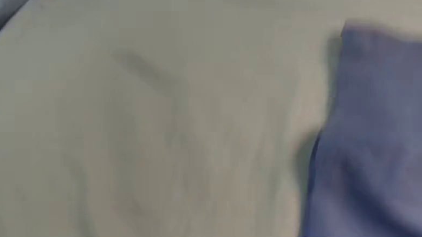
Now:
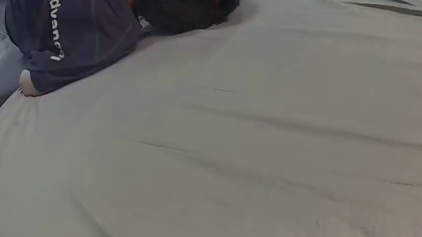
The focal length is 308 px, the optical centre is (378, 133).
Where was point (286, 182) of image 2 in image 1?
[312, 5]
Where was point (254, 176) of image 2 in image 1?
[281, 1]
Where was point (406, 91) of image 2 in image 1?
out of view
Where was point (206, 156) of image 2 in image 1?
out of view
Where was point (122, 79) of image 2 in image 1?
out of view
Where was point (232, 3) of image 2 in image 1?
out of view
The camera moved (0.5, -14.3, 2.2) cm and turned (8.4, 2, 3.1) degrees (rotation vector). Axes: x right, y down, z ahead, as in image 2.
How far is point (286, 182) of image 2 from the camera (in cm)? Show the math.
Match in image 1: (312, 5)
Lens distortion: too large to triangulate
Estimated depth: about 31.5 cm
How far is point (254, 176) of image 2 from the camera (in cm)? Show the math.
Match in image 1: (281, 1)
Lens distortion: too large to triangulate
Estimated depth: about 31.4 cm
